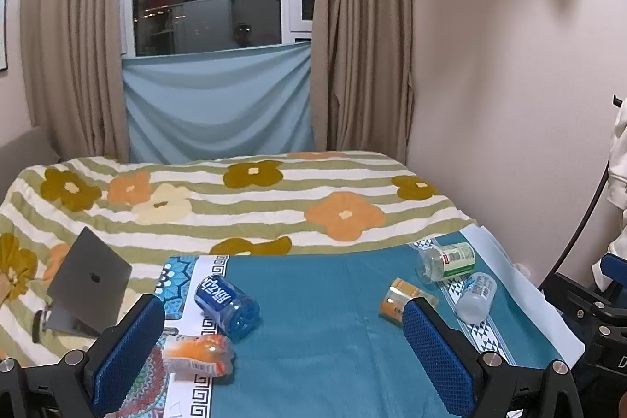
- To get to the yellow-orange cup @ (398, 301), must the grey laptop move right or left in the picture?
= right
- Moving the orange cup @ (200, 355) toward the green-labelled cup @ (448, 260): up or down, as seen in the picture?
= up
- Across the image, toward the blue cup @ (226, 309), which way does the barcode need to go? Left or right?
= left
- To reach the orange cup @ (200, 355), does the yellow-orange cup @ (398, 301) need to go left or right, judging by the image?
= left
